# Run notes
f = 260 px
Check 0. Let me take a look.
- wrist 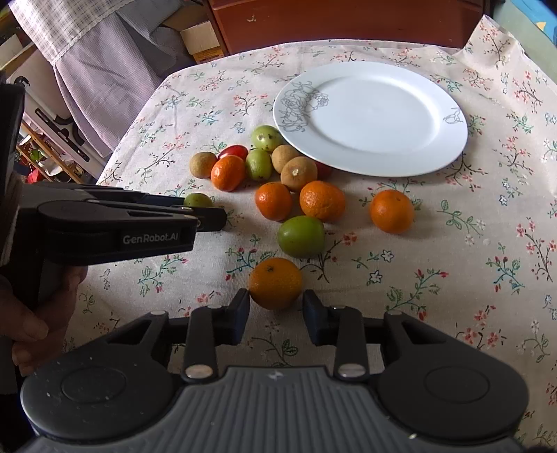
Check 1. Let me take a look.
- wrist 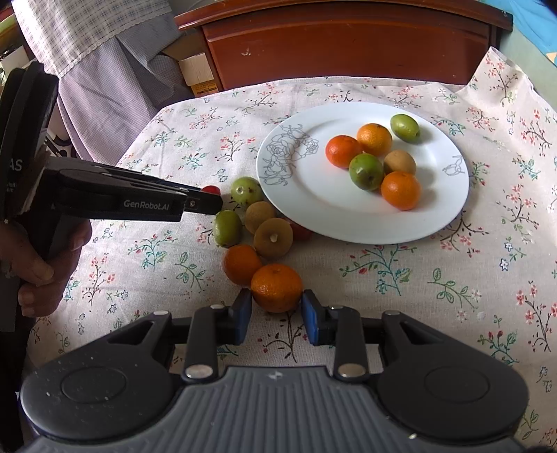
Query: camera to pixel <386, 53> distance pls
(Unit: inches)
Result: 11.0in
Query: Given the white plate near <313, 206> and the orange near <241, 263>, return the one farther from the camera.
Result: the white plate
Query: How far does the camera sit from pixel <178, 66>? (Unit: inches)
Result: 19.1in
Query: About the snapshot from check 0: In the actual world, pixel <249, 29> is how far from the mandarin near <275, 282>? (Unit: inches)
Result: 16.1in
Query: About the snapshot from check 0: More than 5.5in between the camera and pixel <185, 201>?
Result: yes
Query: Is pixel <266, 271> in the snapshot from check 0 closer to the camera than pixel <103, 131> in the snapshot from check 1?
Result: yes
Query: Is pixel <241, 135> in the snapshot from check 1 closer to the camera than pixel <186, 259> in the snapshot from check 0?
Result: no
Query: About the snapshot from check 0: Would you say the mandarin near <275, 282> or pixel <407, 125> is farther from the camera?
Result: pixel <407, 125>
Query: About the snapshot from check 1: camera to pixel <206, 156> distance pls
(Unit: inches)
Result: 11.8in
